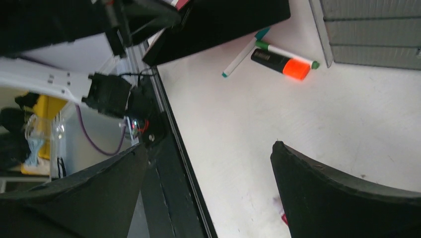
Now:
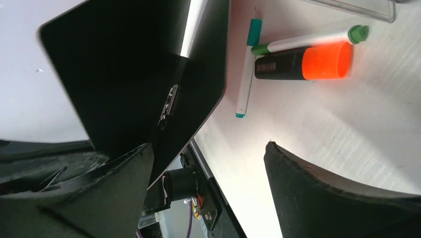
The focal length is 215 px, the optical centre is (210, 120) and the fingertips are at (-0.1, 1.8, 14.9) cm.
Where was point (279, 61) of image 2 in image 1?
[272, 56]
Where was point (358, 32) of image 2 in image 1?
[316, 64]
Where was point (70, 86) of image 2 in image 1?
out of view
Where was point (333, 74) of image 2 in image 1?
[298, 76]
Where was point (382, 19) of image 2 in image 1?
[326, 64]
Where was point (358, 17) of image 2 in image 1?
[318, 58]
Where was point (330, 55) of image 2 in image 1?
[301, 67]
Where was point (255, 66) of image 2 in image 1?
[254, 51]
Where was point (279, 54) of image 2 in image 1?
[273, 53]
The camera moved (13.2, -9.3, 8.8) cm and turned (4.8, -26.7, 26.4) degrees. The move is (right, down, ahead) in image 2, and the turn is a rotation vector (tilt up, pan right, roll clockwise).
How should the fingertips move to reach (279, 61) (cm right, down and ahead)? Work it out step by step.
Same point in image 1: (272, 56)
Lens distortion: small
Corrected for the turn = (272, 56) rotated by (-4.8, 26.7, -26.4) degrees = (355, 11)
Disparity in x = 355 - 279 = 76 px
Pixels from centre = 355 - 210 = 145 px
Depth = (focal length × move right - pixels from centre × move ahead) / disparity = (215 × 13.2 - 145 × 8.8) / 76 = (2838 - 1276) / 76 = 1562 / 76 = 20.6 cm
Right of the camera = (x - centre x) × depth / focal length = (279 - 210) × 20.6 / 215 = 6.6 cm
Down from the camera = (y - centre y) × depth / focal length = (61 - 120) × 20.6 / 215 = -5.7 cm
From the fingertips = (right, down, depth) - fingertips = (6.6, -5.7, 20.6) - (-0.1, 1.8, 14.9) = (6.7, -7.5, 5.7) cm
Between the fingers? no
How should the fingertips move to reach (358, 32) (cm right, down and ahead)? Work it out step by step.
Same point in image 1: (316, 64)
Lens distortion: small
Corrected for the turn = (316, 64) rotated by (-4.8, 26.7, -26.4) degrees = (425, -20)
Disparity in x = 425 - 358 = 67 px
Pixels from centre = 425 - 210 = 215 px
Depth = (focal length × move right - pixels from centre × move ahead) / disparity = (215 × 13.2 - 215 × 8.8) / 67 = (2838 - 1892) / 67 = 946 / 67 = 14.1 cm
Right of the camera ≈ 9.8 cm
Down from the camera ≈ -5.9 cm
From the fingertips = (right, down, depth) - fingertips = (9.8, -5.9, 14.1) - (-0.1, 1.8, 14.9) = (9.9, -7.7, -0.8) cm
Between the fingers? no
